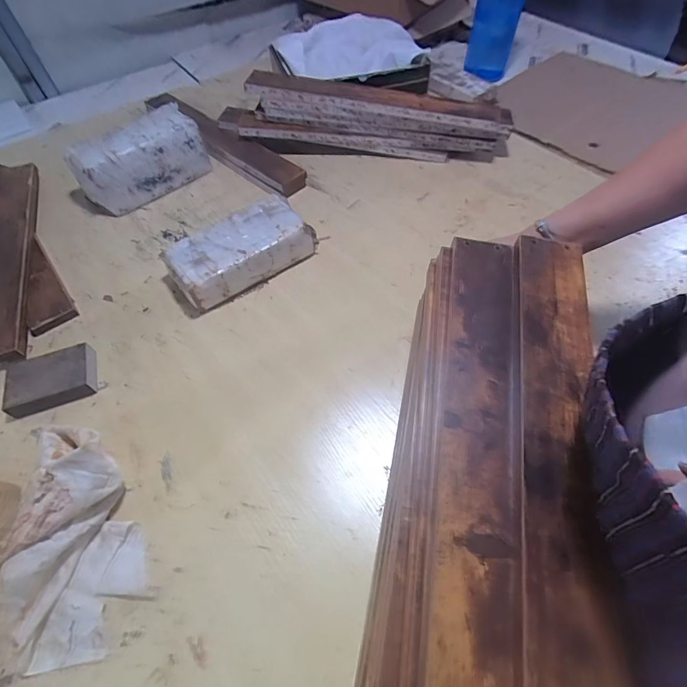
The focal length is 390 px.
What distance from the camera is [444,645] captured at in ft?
0.790

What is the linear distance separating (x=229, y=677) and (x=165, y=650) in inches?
2.53

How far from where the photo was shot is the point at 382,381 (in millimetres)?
505

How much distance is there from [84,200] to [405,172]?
24.56 inches

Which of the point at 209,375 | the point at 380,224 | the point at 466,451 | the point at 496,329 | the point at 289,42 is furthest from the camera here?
the point at 289,42

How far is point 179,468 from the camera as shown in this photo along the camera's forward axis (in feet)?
1.482

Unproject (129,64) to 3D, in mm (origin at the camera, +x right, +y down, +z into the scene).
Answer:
(-594, -774, 1085)

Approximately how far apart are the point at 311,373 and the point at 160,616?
0.974 feet

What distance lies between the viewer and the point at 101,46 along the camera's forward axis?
3.323 feet

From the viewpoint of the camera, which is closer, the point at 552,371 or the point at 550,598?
the point at 550,598

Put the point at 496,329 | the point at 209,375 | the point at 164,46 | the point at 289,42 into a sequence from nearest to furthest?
the point at 496,329 → the point at 209,375 → the point at 289,42 → the point at 164,46

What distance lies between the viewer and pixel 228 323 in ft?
1.866

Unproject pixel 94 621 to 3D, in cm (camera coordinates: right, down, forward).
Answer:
(-23.1, 25.9, 36.4)

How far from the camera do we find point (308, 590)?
381mm

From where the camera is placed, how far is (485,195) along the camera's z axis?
71.5 cm

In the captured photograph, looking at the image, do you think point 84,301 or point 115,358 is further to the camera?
point 84,301

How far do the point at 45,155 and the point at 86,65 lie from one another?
37.6 centimetres

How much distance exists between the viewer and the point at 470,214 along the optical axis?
0.675 m

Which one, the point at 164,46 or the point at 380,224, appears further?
the point at 164,46

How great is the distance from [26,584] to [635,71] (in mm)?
1529

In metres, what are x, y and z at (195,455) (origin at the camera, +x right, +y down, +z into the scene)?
(-0.173, 0.131, 0.459)

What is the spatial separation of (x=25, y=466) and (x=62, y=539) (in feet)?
0.456

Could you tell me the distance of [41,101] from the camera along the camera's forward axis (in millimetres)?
1022
